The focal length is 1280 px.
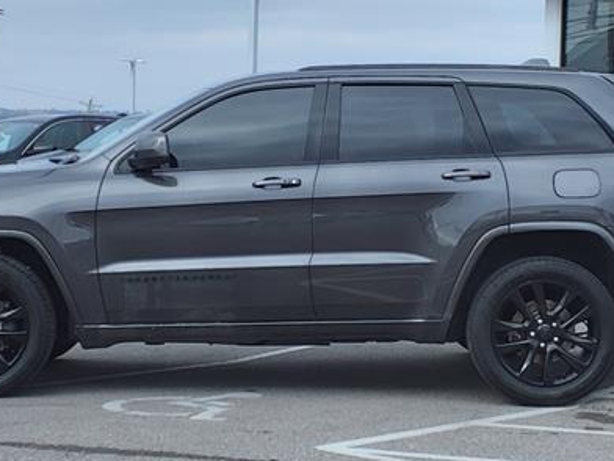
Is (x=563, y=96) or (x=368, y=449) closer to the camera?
(x=368, y=449)

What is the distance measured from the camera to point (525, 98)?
7.63 metres

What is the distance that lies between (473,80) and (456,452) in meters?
2.37

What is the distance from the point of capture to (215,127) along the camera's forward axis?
7.53 metres

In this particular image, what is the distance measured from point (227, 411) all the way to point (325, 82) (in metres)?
2.02

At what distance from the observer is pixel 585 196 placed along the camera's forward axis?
733 centimetres

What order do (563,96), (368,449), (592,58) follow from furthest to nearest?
(592,58), (563,96), (368,449)

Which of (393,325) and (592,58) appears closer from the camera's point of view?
(393,325)

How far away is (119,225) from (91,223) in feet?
0.54

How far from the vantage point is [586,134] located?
756cm

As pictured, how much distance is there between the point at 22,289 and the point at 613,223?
3.43m

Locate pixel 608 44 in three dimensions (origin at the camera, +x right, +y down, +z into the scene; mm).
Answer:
(3662, -2255, 15529)

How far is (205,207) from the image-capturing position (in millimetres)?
7339

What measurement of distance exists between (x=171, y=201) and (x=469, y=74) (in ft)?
6.36

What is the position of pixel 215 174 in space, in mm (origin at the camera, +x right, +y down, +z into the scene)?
(-534, -324, 7413)

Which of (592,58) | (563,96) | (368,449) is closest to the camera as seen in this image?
(368,449)

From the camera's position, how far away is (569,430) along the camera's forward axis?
688 centimetres

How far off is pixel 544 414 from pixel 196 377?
7.85 ft

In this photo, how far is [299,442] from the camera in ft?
21.5

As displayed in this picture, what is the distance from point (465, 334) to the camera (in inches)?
296

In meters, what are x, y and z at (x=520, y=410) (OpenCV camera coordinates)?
(1.23, 1.03, 7.39)

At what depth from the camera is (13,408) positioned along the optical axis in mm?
7429
